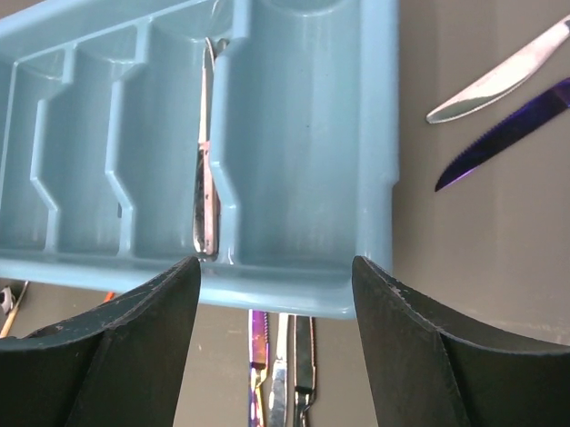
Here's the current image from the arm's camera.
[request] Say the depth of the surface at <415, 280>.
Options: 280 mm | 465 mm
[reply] 280 mm
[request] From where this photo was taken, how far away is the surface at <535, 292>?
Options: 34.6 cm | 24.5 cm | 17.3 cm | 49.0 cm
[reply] 24.5 cm
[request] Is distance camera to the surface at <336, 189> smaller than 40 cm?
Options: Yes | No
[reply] Yes
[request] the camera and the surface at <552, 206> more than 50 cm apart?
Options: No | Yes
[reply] No
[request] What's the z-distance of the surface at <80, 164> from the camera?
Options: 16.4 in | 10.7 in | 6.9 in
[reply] 16.4 in
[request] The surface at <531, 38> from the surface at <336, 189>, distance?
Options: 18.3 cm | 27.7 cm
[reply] 18.3 cm
